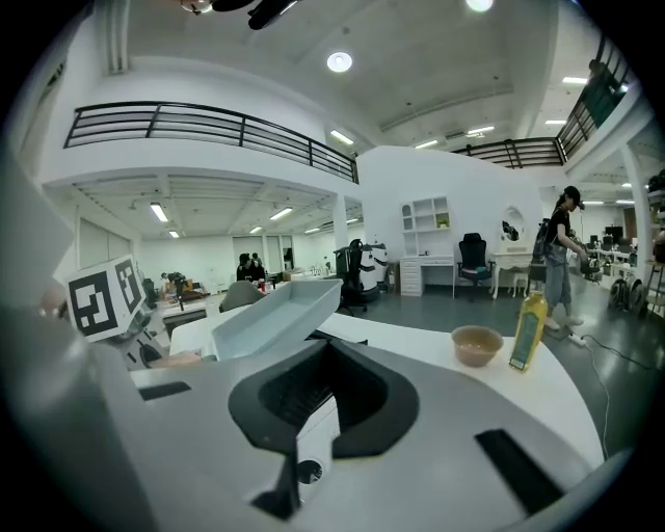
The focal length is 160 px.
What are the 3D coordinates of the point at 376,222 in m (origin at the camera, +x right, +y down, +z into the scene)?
(1.027, -0.966, 3.543)

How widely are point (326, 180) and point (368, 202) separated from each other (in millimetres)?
1143

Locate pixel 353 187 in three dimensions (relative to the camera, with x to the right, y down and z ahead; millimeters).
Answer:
(527, -1936, 3714)

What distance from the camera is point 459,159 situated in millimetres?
2182

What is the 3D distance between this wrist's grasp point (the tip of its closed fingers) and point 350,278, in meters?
2.084

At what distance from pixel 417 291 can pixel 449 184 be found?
7.160 feet

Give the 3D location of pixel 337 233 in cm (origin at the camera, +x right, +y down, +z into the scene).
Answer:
(9.5, -69.9, 352.3)

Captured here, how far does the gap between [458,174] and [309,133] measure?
3480mm

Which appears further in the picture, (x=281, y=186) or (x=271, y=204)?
(x=271, y=204)

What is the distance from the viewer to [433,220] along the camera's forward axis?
269.5 cm

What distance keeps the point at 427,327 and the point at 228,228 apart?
636.4 cm

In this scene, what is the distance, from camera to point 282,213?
4177 millimetres

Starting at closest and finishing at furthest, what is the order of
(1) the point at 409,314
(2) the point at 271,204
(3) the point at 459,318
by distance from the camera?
(3) the point at 459,318 < (1) the point at 409,314 < (2) the point at 271,204

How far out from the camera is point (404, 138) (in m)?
5.182

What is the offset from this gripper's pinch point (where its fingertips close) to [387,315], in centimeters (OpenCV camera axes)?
(81.1, 71.4, 208.9)

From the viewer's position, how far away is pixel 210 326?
573 mm

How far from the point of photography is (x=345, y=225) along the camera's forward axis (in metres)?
3.515

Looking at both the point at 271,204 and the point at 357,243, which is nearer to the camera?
the point at 357,243

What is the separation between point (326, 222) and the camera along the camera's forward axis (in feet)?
19.744

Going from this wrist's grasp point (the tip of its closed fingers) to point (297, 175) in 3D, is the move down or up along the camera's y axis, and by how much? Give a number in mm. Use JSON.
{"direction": "up", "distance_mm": 1768}

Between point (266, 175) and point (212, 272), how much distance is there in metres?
4.932

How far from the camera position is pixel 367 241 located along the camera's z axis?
3.765m

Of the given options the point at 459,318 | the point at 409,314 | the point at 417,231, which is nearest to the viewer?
the point at 459,318

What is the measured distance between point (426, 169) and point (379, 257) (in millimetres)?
2094

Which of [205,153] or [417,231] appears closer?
[205,153]

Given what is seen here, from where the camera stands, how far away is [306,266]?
22.273 feet

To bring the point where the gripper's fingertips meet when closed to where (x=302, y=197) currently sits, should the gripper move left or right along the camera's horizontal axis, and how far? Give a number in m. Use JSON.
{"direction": "left", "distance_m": 0.799}
